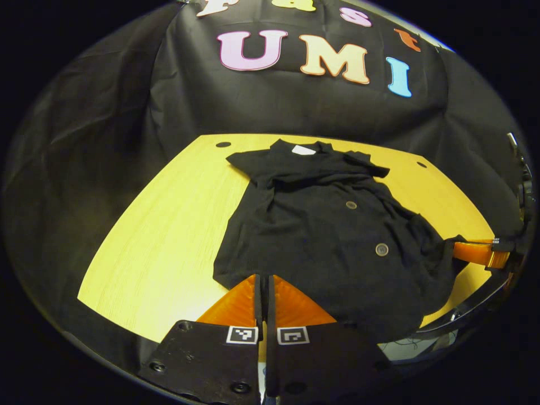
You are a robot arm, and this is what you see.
What's the distance to the spot at pixel column 395, row 126 from the camera position? Give it in centimeters. A rough figure will do. Number only.
=> 68
What's the distance to the spot at pixel column 276, row 114 from the camera position? Give it in centimeters. A rough figure will do. Number only.
=> 68
What's the distance to the spot at pixel column 383, row 215 from the camera position? Give it in centimeters. A rough figure will do. Number only.
=> 27
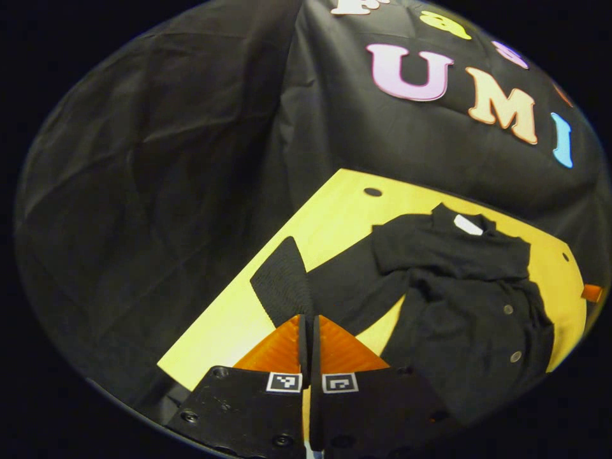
What's the distance to the spot at pixel column 219, row 343 from the camera position? Give it in centimeters. A rough figure will do. Number only.
=> 20
What's the distance to the spot at pixel column 206, row 333 from the camera position? Give it in centimeters. A rough figure will do. Number only.
=> 21
What's the distance to the spot at pixel column 386, row 109 from the camera position? Give it in centimeters. A rough figure will do. Number only.
=> 54
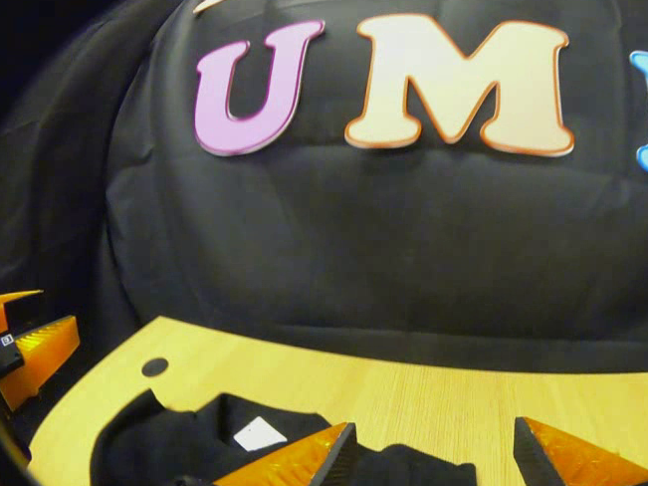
What's the distance to the spot at pixel column 559, row 240 from the camera position? Give it in centimeters. A rough figure will do. Number only.
=> 40
What's the distance to the spot at pixel column 307, row 293 from the camera position? Give it in centimeters. A rough figure will do. Number only.
=> 58
What's the distance to the spot at pixel column 198, row 418 from the camera position? Give it in centimeters. A rough figure will do. Number only.
=> 31
